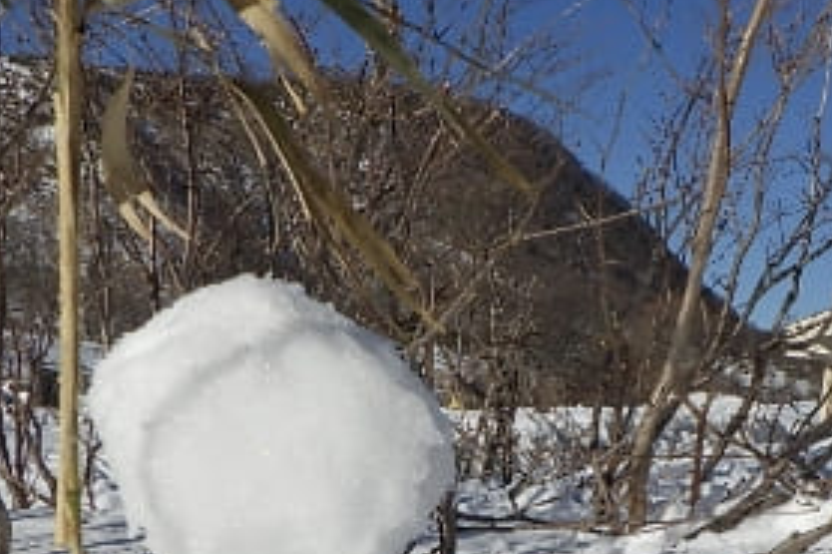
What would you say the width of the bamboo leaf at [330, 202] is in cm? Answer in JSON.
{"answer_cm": 1.9}
